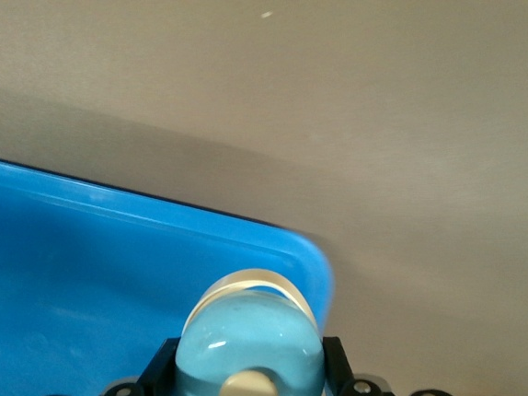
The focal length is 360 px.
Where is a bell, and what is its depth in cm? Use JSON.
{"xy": [249, 359], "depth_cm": 12.3}
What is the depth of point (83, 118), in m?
0.237
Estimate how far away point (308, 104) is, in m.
0.236
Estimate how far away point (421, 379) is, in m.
0.273
